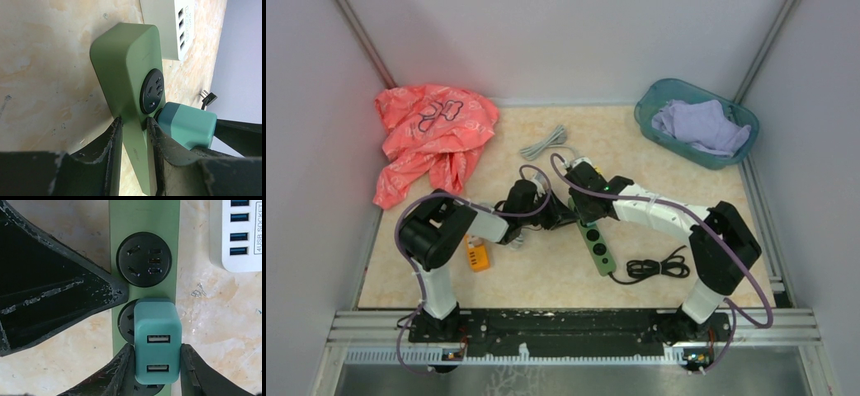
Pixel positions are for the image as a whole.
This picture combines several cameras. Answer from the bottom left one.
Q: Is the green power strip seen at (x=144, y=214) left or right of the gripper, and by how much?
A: left: 1.0 cm
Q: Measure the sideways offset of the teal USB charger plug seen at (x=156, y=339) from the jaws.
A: left: 0.2 cm
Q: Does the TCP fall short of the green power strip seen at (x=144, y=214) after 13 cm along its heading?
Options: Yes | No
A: No
